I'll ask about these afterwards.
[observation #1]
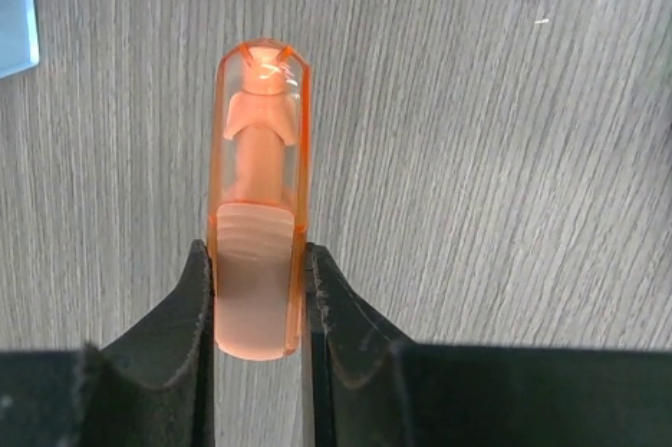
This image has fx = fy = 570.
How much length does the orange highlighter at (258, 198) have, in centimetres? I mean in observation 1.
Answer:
Around 8.1 cm
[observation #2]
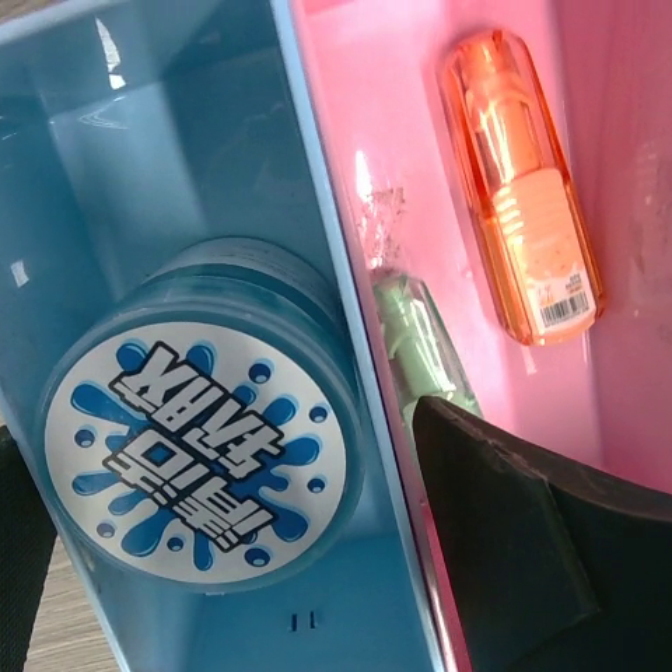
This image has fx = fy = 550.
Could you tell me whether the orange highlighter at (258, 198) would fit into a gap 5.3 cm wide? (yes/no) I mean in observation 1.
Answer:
Yes
